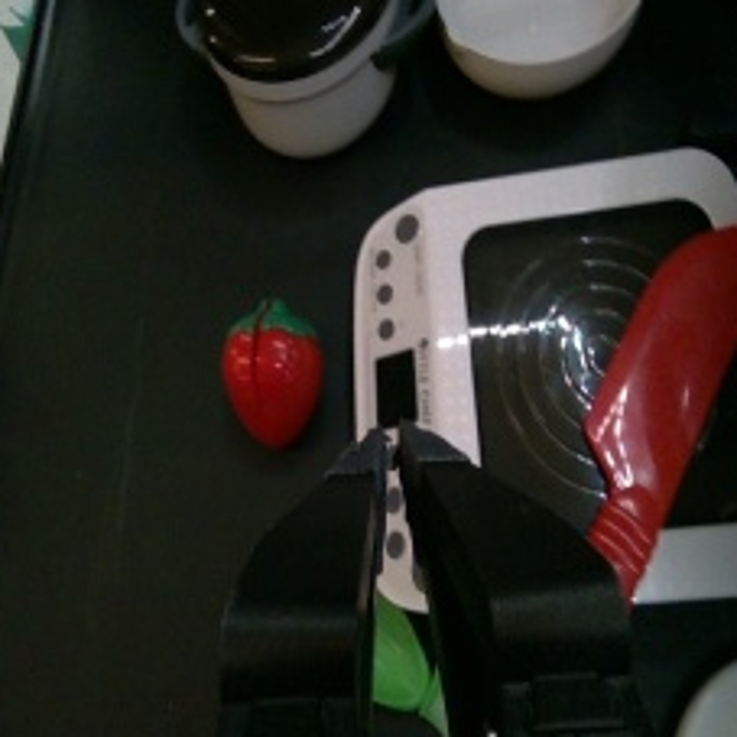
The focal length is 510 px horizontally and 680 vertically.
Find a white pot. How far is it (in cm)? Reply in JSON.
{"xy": [303, 56], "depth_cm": 26.4}
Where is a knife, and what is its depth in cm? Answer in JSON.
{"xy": [683, 365], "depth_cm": 20.9}
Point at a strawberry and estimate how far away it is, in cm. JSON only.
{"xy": [271, 371], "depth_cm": 23.2}
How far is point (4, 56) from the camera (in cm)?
39.6
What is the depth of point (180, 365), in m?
0.286
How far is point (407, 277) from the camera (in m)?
0.242
